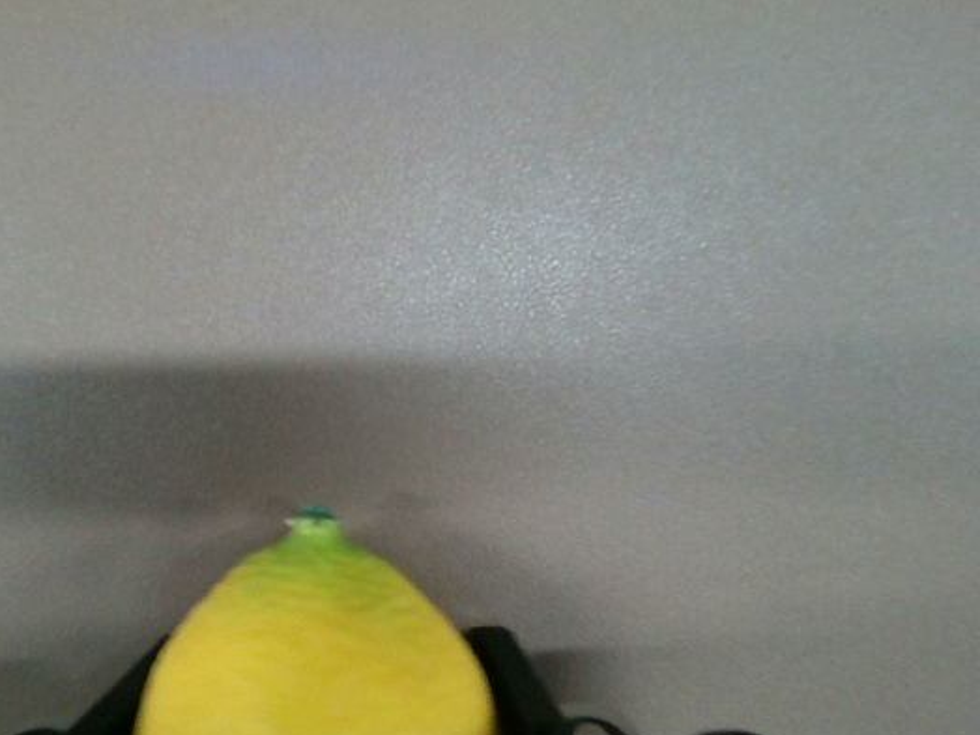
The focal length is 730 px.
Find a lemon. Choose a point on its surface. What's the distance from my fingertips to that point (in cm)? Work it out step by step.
Where the fingertips would meet: pixel (338, 653), depth ≈ 16.4 cm
Lemon: pixel (317, 704), depth ≈ 10.2 cm
Forward = object depth - fingertip depth = 10.2 - 16.4 = -6.2 cm
Right of the fingertips ≈ 0.1 cm
Down from the fingertips ≈ -1.5 cm
Total distance = sqrt(forward^2 + right^2 + down^2) = sqrt((-6.2)^2 + 0.1^2 + (-1.5)^2) = 6.4 cm
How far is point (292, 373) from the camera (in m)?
0.146
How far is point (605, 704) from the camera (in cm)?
15.2
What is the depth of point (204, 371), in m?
0.146
